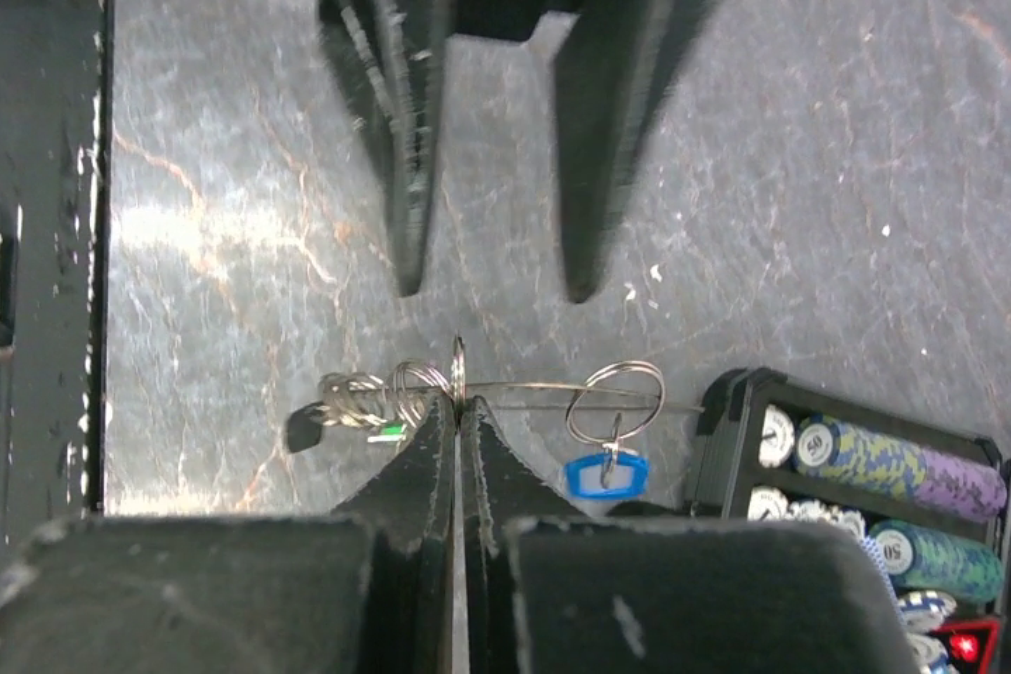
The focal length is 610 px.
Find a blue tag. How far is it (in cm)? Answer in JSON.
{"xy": [624, 483], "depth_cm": 40.1}
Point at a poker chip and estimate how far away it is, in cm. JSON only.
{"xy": [926, 607], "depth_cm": 36.4}
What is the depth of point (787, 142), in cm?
45.6
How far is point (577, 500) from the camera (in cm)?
39.7
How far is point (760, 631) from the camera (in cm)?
3.0
